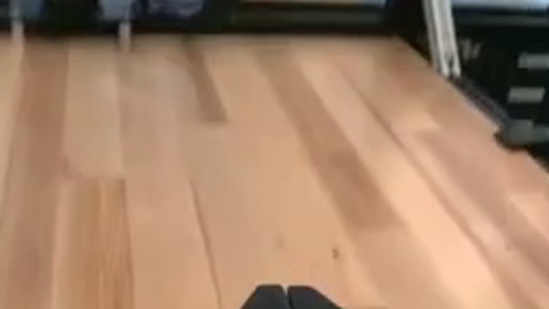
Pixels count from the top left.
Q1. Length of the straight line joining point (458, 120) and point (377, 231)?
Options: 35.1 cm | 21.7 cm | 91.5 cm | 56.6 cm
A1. 21.7 cm

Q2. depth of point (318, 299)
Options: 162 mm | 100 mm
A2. 100 mm

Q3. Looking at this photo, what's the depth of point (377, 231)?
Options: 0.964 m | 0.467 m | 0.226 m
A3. 0.467 m

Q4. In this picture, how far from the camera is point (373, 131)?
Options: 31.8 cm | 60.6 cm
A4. 60.6 cm

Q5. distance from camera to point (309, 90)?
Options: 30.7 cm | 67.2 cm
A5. 67.2 cm

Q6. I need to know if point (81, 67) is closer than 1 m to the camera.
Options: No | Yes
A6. Yes

